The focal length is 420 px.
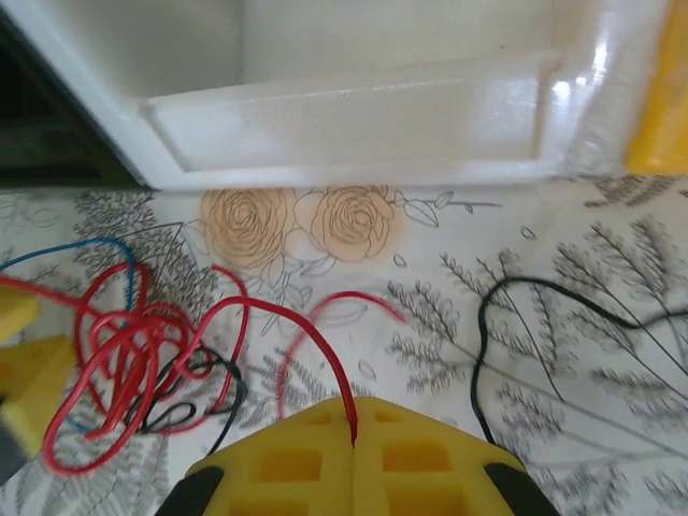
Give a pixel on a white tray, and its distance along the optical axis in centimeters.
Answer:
[355,108], 8.8 centimeters

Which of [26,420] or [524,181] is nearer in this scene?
[524,181]

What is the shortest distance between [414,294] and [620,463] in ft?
0.231

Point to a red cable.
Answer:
(296,317)

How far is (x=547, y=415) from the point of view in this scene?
116 mm

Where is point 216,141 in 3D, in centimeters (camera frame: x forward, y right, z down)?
(10.5, -3.3, -2.9)

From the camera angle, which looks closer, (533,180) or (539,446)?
(533,180)

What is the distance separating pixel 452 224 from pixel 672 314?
6.0cm

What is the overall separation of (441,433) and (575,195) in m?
0.077

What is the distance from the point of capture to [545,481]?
0.383ft

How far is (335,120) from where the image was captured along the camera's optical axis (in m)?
0.092

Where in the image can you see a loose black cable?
[493, 290]

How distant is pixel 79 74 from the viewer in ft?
0.316

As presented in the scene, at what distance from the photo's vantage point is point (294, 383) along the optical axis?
0.146 metres

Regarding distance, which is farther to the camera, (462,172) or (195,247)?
(195,247)

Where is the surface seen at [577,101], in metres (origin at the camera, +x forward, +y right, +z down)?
(0.071, 0.040, -0.027)

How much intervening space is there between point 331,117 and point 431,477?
7.2 cm

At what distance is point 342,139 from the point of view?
94mm

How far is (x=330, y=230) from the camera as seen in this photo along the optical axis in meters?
0.139

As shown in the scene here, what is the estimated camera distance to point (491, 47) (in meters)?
0.116
